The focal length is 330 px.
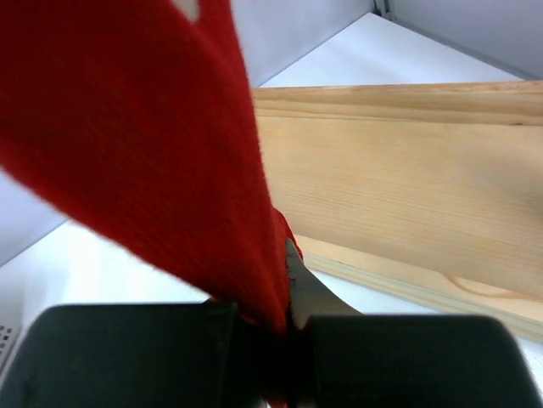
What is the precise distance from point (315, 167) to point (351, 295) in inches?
7.07

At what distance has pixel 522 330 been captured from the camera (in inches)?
9.64

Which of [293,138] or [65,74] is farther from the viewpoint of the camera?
[293,138]

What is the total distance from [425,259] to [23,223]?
0.716m

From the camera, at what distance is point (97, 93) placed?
5.3cm

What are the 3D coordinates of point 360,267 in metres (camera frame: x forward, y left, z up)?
(0.294, -0.075, -0.056)

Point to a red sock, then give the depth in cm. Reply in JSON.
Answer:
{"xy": [144, 127], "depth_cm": 5.8}

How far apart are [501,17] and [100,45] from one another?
0.540m

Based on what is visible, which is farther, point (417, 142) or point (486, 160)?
point (417, 142)

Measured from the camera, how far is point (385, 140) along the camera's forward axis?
418 millimetres

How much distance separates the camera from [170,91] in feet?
0.203

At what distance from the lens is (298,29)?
604 mm

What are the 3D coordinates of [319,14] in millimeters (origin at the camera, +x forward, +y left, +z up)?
(602, -80, 348)

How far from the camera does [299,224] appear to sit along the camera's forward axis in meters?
0.401

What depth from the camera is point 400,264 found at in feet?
0.912

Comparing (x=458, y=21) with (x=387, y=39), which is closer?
(x=458, y=21)

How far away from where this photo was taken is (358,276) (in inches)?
12.39

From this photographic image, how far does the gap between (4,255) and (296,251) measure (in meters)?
0.782
